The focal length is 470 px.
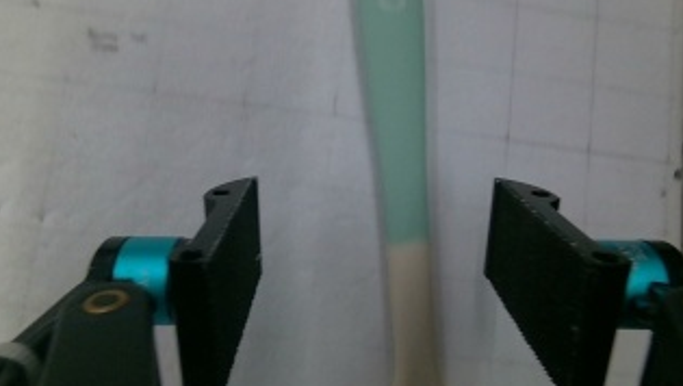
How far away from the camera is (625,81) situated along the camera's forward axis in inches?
5.34

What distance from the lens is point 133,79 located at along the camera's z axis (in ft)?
0.402

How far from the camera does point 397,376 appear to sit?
0.121 meters

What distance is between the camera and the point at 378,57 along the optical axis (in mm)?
129

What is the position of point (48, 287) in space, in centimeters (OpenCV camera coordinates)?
(-7.3, 2.4, 11.5)

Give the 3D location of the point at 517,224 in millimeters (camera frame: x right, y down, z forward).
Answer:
(33, 6, 89)

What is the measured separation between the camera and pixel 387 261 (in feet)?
0.407

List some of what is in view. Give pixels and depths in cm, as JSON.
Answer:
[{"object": "mint-and-cream spoon", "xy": [400, 148], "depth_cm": 12.7}]

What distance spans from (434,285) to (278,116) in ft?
0.200

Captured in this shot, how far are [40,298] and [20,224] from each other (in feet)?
0.063

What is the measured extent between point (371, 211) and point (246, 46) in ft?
0.183

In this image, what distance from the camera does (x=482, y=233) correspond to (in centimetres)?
12.7

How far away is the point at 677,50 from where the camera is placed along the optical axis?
13.8 centimetres

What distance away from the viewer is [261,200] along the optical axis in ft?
0.402

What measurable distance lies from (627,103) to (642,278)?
3.18 inches
